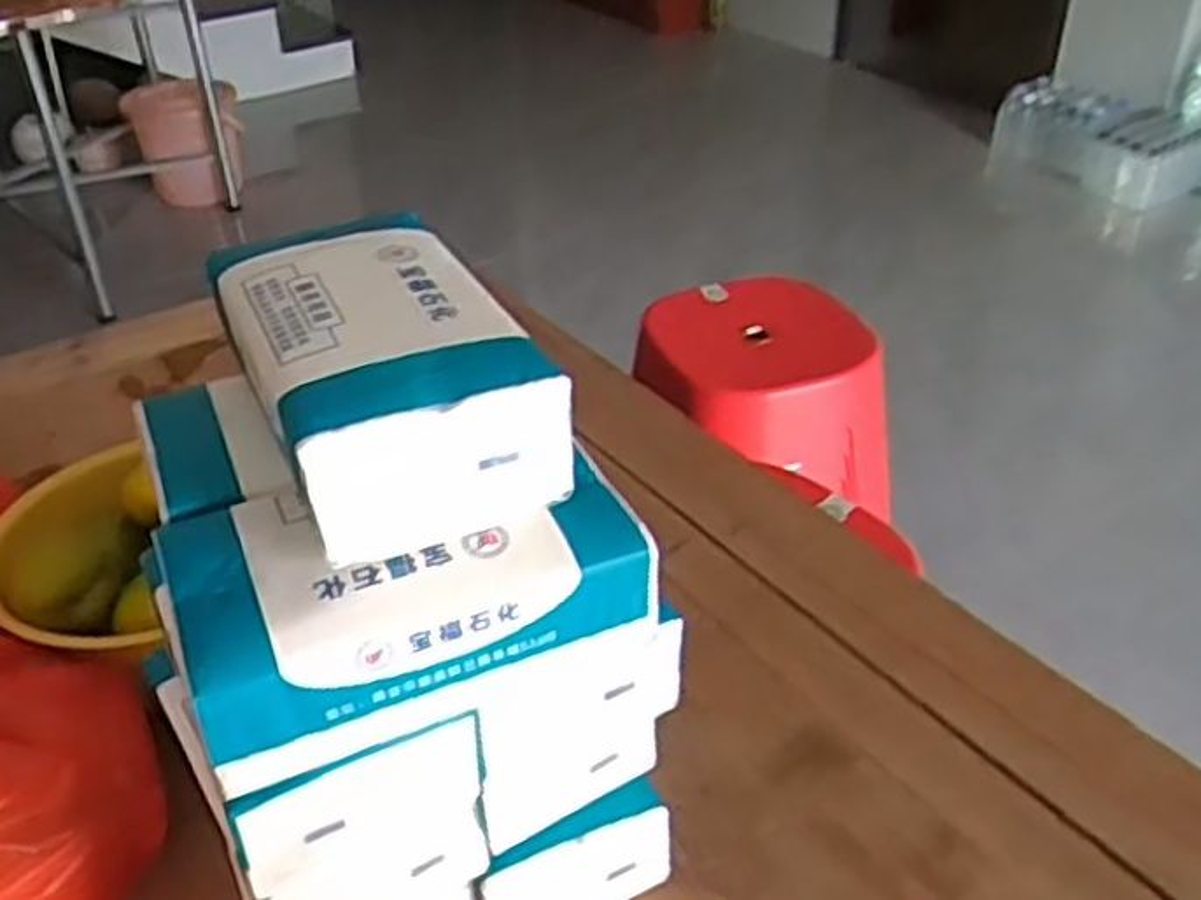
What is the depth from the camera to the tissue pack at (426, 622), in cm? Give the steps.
Opposite edges: (175, 670), (651, 532)
Physical span parallel to the image plane ~ 17.6 cm
Span in pixels = sqrt((651 - 175)**2 + (670 - 532)**2) = 496 px
Focal length ~ 1120 px
Distance = focal length * physical span / span in pixels = 1120 * 17.6 / 496 = 39.7 cm
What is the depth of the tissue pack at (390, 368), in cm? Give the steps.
Opposite edges: (341, 225), (474, 531)
Physical span parallel to the image plane ~ 12.3 cm
Span in pixels = sqrt((474 - 341)**2 + (531 - 225)**2) = 334 px
Distance = focal length * physical span / span in pixels = 1120 * 12.3 / 334 = 41.2 cm
